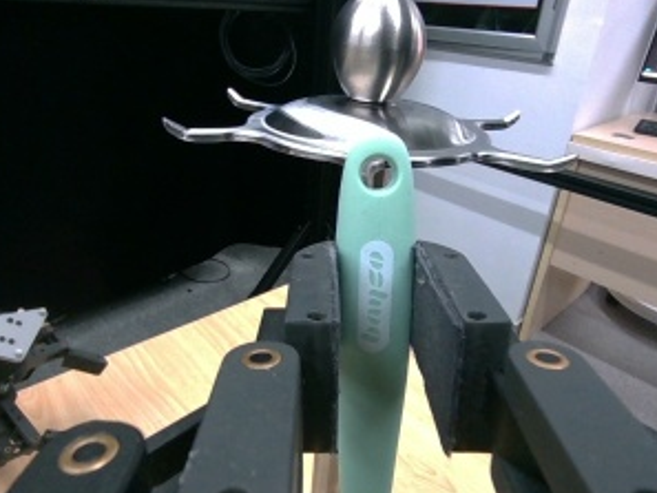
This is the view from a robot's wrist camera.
Question: Find the distance between the point at x=505, y=268 and the camera. Give it in meters. Tell me briefly.
Answer: Maybe 1.63 m.

Question: camera to the mint-green spatula at x=372, y=319 longer than camera to the point at x=443, y=45?
Answer: No.

Question: Relative to the camera, is the point at x=133, y=301 nearer than the point at x=379, y=295?
Answer: No.

Question: What depth would a depth sensor at the camera report for the point at x=310, y=129 (meters)? Tell me briefly.
Answer: 0.15 m, roughly.

Question: Find the depth of the point at x=578, y=89. Give it in meters. Tell me briefly.
Answer: The depth is 1.32 m.

